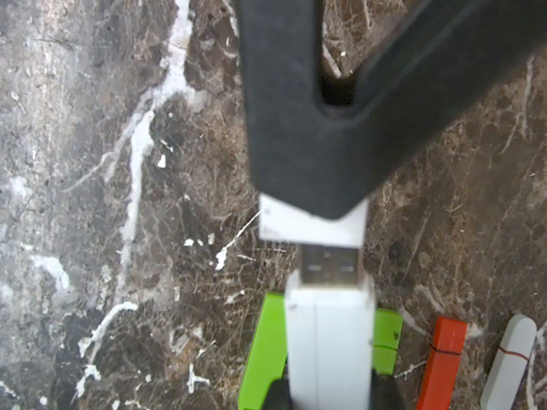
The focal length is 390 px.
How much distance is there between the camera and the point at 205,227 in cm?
20.2

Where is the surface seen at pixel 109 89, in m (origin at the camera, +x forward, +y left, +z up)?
(0.190, 0.073, 0.051)

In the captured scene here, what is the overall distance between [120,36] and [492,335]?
25.3cm

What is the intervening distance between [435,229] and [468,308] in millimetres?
51

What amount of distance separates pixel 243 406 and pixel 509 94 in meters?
0.21

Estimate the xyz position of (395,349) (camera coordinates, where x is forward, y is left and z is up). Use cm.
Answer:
(21.0, -6.8, -7.3)

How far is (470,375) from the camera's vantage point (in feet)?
0.74

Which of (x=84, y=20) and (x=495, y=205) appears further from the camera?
(x=495, y=205)

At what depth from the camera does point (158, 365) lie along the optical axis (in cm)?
20.8

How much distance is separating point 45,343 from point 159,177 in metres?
0.09

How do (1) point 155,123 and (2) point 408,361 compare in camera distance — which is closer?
(1) point 155,123

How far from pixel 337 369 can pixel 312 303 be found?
0.058 ft

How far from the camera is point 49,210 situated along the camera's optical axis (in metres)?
0.20

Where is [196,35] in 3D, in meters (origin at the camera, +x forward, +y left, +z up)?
(0.189, 0.035, 0.076)

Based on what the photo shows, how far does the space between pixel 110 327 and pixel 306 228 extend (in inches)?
6.65

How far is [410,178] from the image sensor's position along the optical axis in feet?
0.68

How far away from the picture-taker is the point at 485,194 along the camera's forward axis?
8.37 inches

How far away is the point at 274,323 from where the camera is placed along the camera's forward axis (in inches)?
7.95

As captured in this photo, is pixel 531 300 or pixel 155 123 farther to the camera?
pixel 531 300

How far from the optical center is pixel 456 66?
0.04m

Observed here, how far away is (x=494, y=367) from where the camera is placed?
22.3 centimetres
